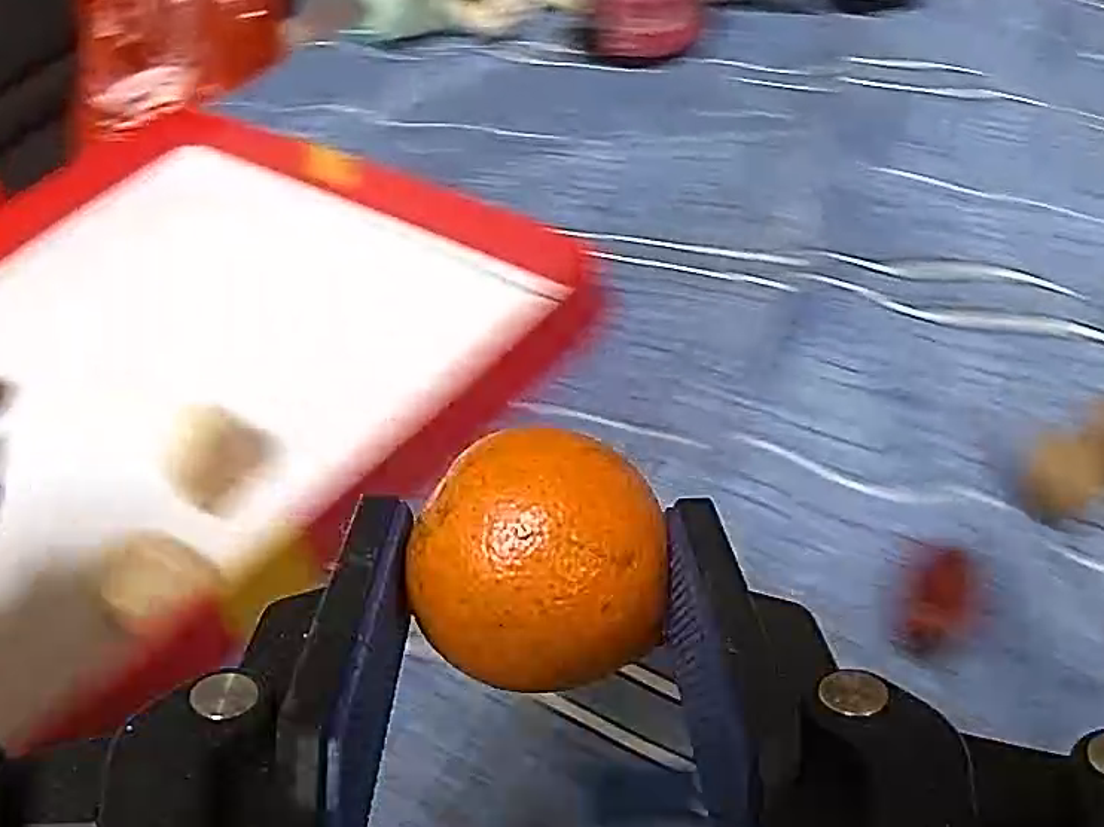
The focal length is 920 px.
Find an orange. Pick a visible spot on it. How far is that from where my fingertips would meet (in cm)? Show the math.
Where the fingertips would meet: at (538, 536), depth ≈ 12.9 cm
Orange: at (534, 554), depth ≈ 9.9 cm
Ahead = object depth − fingertip depth = 9.9 − 12.9 = -3.0 cm
Right of the fingertips ≈ -0.1 cm
Down from the fingertips ≈ -0.7 cm
Total distance = √(ahead² + right² + down²) = √((-3.0)² + (-0.1)² + (-0.7)²) = 3.1 cm
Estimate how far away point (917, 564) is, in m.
0.179
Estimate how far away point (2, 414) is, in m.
0.291
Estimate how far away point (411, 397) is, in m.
0.268
